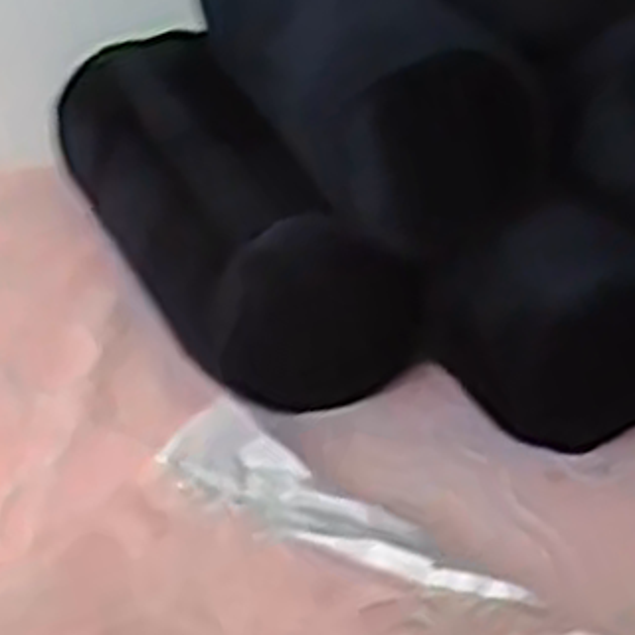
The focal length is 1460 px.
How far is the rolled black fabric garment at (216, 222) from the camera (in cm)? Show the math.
Edges: (83, 62), (370, 396)
Physical size ≈ 24.3 cm
Size in the image = √((370 - 83)² + (396 - 62)²) = 440 px
Depth = focal length × physical size / size in the image = 1460 × 24.3 / 440 = 80.6 cm
